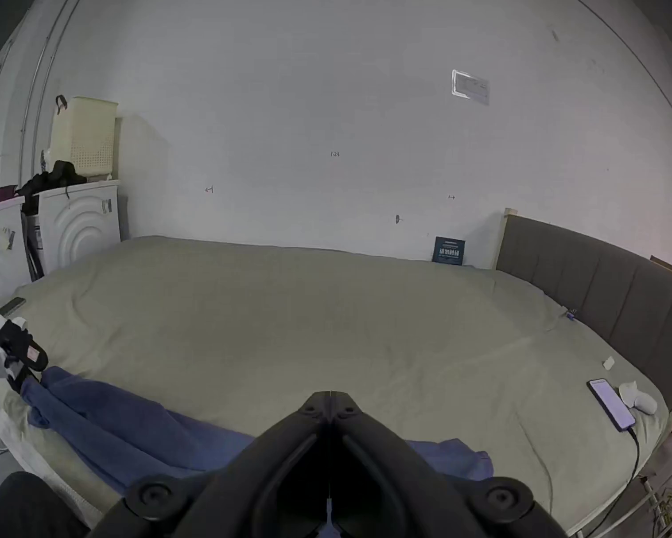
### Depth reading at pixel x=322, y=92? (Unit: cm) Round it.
104 cm

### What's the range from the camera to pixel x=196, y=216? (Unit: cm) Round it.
123 cm

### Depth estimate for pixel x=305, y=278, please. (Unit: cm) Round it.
81 cm

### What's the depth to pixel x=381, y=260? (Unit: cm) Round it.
114 cm

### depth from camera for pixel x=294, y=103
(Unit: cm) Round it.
106 cm

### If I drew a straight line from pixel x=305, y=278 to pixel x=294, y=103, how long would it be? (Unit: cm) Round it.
89 cm

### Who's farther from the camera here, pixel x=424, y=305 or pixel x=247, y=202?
pixel x=247, y=202

